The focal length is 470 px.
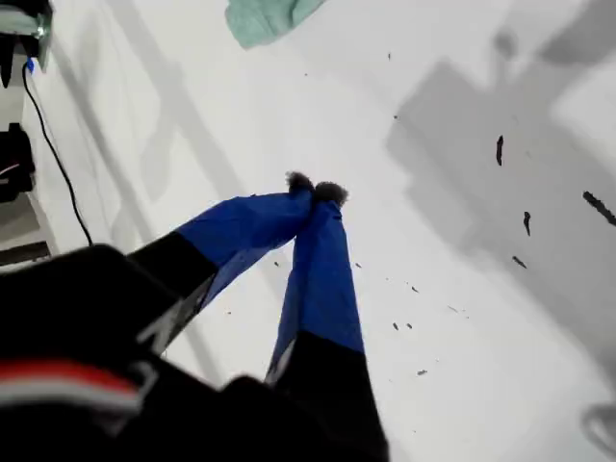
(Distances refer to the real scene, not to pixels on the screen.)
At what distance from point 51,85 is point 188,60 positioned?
1.071 ft

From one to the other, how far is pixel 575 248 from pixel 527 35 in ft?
0.241

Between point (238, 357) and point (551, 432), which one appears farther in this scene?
point (238, 357)

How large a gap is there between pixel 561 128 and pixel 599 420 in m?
0.106

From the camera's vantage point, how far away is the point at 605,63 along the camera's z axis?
5.65 inches

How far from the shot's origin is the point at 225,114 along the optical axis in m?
0.303

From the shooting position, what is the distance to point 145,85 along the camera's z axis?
0.382 metres

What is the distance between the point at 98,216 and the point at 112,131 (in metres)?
0.137

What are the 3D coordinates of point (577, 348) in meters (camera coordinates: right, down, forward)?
(0.098, 0.042, 0.172)

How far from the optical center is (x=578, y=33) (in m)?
0.146

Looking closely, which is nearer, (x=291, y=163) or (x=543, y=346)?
(x=543, y=346)

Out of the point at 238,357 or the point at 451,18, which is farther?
the point at 238,357

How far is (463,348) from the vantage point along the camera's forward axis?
0.203 metres

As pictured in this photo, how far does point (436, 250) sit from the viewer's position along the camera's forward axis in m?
0.201

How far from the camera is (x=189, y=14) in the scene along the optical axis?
0.314 m

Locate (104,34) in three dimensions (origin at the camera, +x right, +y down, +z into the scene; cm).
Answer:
(-17.5, -17.4, 41.8)

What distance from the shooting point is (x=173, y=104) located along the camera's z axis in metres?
0.354
